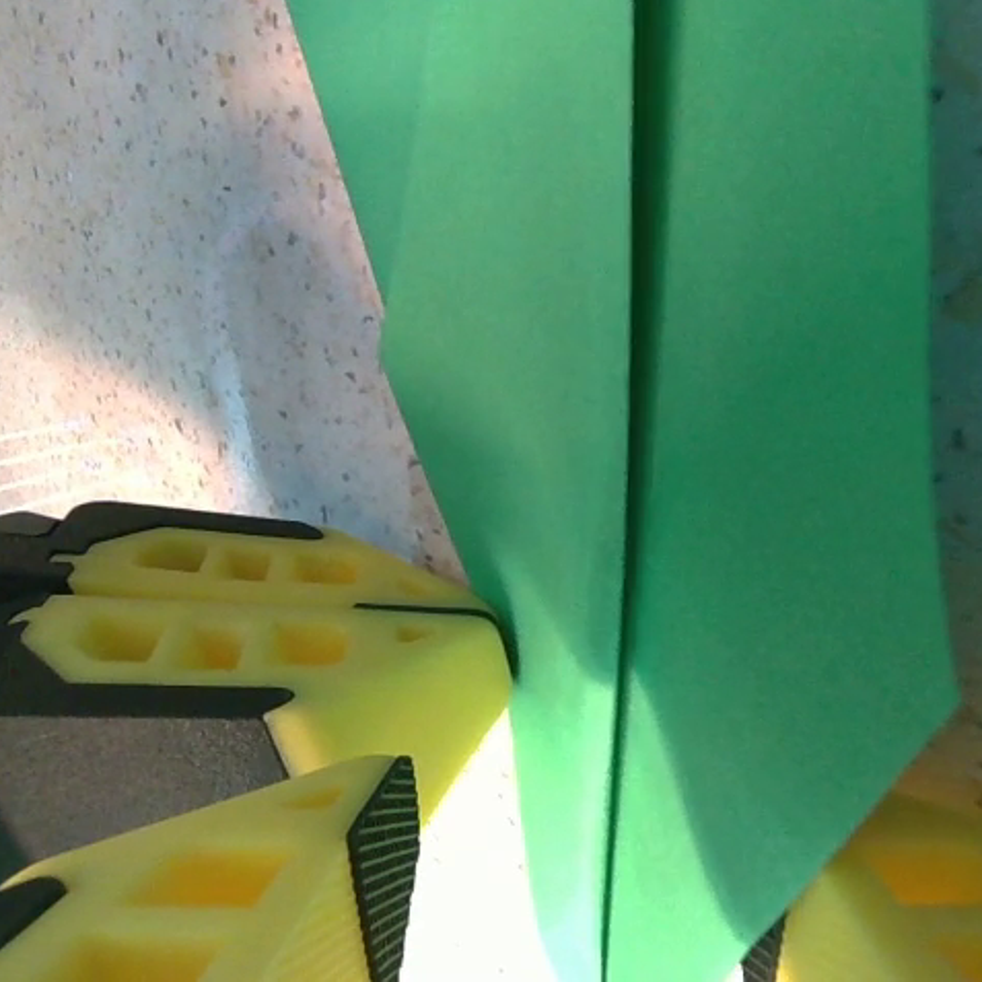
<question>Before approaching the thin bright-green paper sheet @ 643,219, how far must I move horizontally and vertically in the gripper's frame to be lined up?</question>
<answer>right by 0.7 cm / up by 6.2 cm</answer>
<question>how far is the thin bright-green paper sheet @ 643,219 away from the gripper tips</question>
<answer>6.4 cm</answer>
